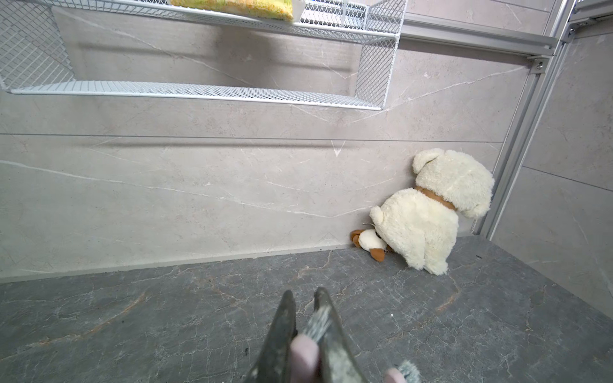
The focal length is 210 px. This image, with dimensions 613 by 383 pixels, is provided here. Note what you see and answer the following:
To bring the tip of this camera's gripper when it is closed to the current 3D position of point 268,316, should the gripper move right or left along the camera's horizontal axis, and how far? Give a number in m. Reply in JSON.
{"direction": "left", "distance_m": 0.058}

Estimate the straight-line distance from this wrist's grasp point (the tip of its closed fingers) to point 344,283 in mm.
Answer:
329

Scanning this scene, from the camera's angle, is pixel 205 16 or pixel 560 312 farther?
pixel 560 312

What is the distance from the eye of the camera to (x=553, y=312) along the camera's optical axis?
0.36 meters

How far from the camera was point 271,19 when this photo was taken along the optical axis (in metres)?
0.23

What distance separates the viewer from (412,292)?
1.254 ft

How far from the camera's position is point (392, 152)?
1.547 feet

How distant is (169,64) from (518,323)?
0.67 m

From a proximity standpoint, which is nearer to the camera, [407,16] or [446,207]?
[407,16]

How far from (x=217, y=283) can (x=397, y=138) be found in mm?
442

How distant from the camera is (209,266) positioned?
410mm

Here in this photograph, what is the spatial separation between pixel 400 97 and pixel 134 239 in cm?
58.2

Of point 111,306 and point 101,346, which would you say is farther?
point 111,306

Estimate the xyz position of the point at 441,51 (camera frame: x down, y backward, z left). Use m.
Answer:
(-0.242, -0.419, -0.264)

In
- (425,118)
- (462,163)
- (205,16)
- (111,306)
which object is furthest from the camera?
(425,118)

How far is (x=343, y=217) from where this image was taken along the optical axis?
500 millimetres

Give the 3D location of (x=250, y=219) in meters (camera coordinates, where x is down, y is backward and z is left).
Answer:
(0.071, -0.450, 0.116)

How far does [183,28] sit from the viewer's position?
321 mm

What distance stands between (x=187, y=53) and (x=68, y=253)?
0.40 m

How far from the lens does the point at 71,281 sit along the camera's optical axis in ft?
1.19

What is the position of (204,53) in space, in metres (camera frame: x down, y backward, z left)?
(-0.190, -0.337, 0.159)

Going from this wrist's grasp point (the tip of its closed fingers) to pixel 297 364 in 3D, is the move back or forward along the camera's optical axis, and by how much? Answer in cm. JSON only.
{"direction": "back", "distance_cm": 3.0}

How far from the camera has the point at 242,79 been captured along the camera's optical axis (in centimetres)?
36.0

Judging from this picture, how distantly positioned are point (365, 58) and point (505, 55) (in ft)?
1.15

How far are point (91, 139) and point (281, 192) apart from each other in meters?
0.32

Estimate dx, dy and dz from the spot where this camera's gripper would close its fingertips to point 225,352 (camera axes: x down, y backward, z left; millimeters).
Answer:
(154, -181, 104)

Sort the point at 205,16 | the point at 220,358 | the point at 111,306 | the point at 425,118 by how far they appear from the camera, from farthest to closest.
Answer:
the point at 425,118 > the point at 111,306 > the point at 220,358 > the point at 205,16
